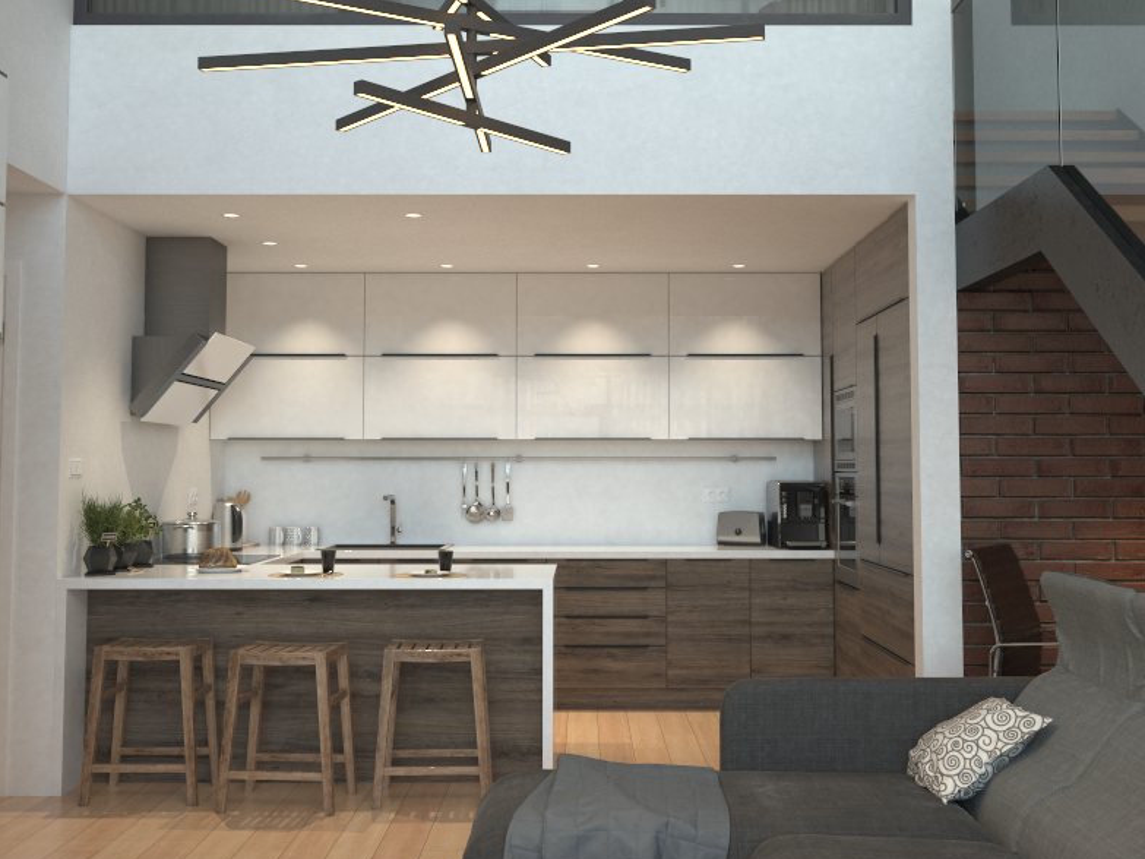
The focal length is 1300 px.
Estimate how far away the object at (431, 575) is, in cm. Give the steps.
Opposite edges: (395, 574), (467, 575)
Physical size ≈ 29.4 cm
Apparent size = √((467 - 395)² + (575 - 574)²) = 72 px
Distance = focal length · physical size / apparent size = 1300 · 29.4 / 72 = 530.8 cm
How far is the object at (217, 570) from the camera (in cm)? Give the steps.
Opposite edges: (186, 570), (248, 570)
Physical size ≈ 26.5 cm
Apparent size = 248 - 186 = 62 px
Distance = focal length · physical size / apparent size = 1300 · 26.5 / 62 = 555.6 cm
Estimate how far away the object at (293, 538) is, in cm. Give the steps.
Opposite edges: (268, 537), (318, 537)
Physical size ≈ 29.1 cm
Apparent size = 318 - 268 = 50 px
Distance = focal length · physical size / apparent size = 1300 · 29.1 / 50 = 756.6 cm
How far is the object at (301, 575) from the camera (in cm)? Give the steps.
Opposite edges: (268, 575), (344, 575)
Physical size ≈ 31.1 cm
Apparent size = 344 - 268 = 76 px
Distance = focal length · physical size / apparent size = 1300 · 31.1 / 76 = 532.0 cm
